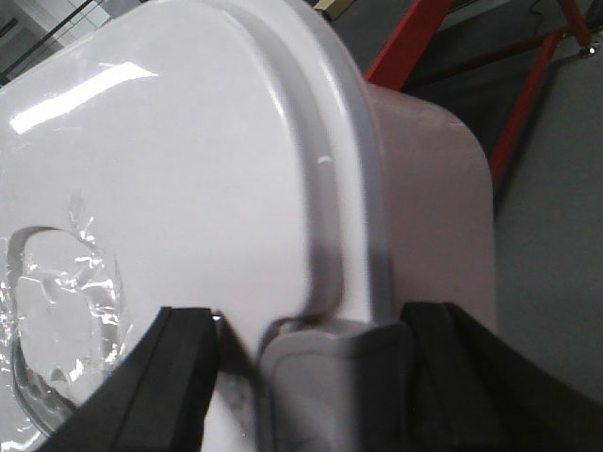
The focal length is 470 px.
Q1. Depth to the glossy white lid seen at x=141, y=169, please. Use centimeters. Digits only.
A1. 11.3

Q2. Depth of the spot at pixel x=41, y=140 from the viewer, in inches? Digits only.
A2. 5.8

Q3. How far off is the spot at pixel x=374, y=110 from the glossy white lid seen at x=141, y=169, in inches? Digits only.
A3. 2.2

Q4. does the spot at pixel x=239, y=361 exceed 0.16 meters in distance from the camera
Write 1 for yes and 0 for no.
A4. 0

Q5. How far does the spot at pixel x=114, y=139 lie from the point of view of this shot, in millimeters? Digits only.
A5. 120

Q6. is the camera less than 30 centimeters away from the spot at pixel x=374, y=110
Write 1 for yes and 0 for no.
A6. 1

